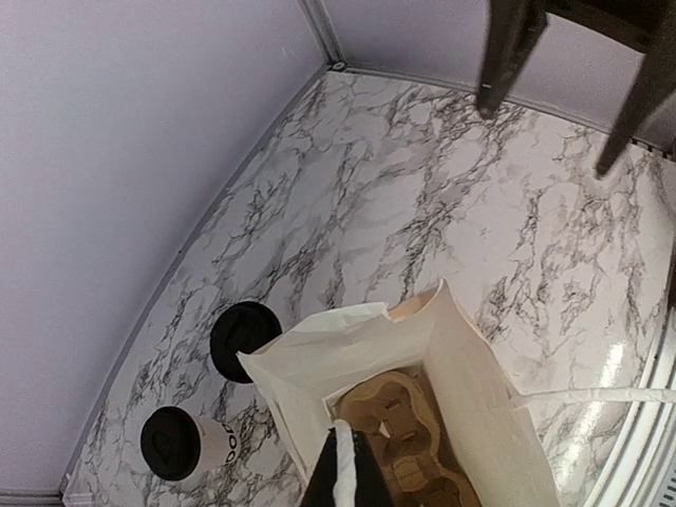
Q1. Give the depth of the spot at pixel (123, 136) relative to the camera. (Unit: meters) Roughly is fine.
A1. approximately 0.45 meters

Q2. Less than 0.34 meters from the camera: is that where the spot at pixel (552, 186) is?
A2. no

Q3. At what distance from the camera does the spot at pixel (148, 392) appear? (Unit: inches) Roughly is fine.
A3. approximately 20 inches

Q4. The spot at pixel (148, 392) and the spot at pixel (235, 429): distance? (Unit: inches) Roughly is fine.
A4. approximately 8 inches

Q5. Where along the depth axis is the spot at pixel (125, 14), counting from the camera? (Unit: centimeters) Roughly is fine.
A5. approximately 36 centimeters

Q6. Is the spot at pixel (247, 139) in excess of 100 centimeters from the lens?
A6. no

